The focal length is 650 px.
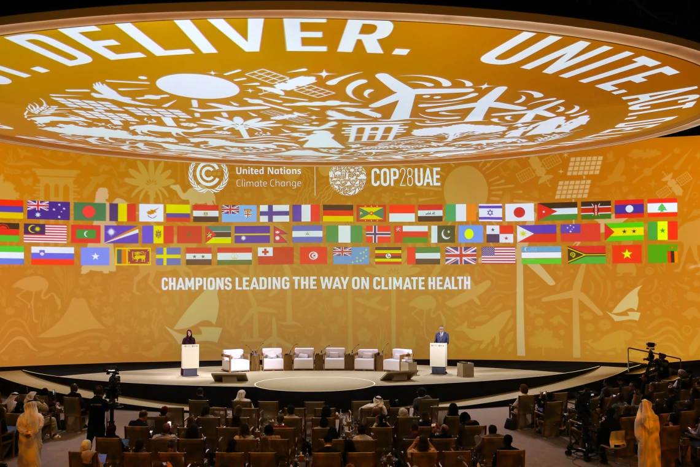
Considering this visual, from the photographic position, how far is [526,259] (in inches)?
693

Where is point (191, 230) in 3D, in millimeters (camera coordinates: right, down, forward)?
(-4296, -91, 17688)

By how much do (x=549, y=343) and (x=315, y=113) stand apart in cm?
1073

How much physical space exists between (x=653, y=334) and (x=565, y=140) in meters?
6.67

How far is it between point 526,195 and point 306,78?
1110 cm

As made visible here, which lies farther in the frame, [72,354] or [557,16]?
[72,354]

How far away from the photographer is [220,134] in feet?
38.6

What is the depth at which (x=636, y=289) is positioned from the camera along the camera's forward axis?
17.0 metres

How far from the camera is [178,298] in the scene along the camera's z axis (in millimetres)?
17609

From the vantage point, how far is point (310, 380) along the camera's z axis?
1483 centimetres

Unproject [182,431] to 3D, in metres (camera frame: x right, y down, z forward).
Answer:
(-2.58, 3.04, 10.02)

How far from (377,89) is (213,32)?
2629mm

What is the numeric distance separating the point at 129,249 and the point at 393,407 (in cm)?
947

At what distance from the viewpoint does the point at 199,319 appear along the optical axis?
1764 cm

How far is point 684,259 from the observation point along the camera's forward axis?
16.8 m

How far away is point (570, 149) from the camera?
1438cm

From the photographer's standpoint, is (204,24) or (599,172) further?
(599,172)

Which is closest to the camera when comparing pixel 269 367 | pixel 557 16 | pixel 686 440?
pixel 557 16

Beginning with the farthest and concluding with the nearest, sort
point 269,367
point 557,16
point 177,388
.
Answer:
point 269,367
point 177,388
point 557,16

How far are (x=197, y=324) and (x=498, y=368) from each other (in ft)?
26.5

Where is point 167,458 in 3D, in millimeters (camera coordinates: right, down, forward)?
(-2254, 2769, 8062)

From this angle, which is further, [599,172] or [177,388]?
[599,172]

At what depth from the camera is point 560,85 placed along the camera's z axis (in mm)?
8305
